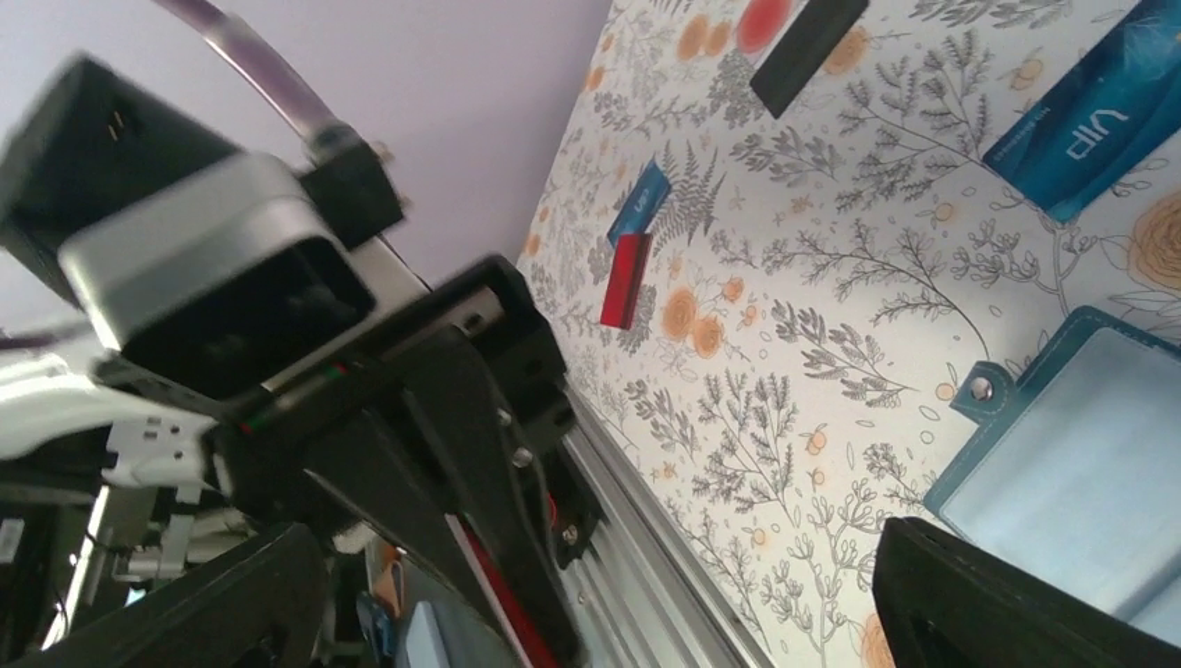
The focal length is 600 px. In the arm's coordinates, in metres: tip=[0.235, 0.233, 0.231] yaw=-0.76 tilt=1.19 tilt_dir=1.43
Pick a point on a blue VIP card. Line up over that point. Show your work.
Blue VIP card: at (1105, 117)
Going straight down, the gripper lands at: (1132, 579)
Error right in the picture: about 0.040 m (measured in the arm's xy plane; from this camera angle, the point appears left of the landing spot)
Error up in the picture: about 0.174 m
Picture right, in the arm's axes = (cos(yaw), sin(yaw)) = (cos(-0.76), sin(-0.76)) = (0.725, -0.689)
Picture up, in the arm's axes = (-sin(yaw), cos(yaw)) = (0.689, 0.725)
Move = error right * picture right + error up * picture up = 0.040 * (0.725, -0.689) + 0.174 * (0.689, 0.725) = (0.149, 0.099) m
New position = tip + move = (0.235, 0.233) + (0.149, 0.099) = (0.384, 0.332) m
Distance to move = sqrt(0.149^2 + 0.099^2) = 0.179 m
Already lined up (within 0.02 m)? 0.179 >= 0.02, so no
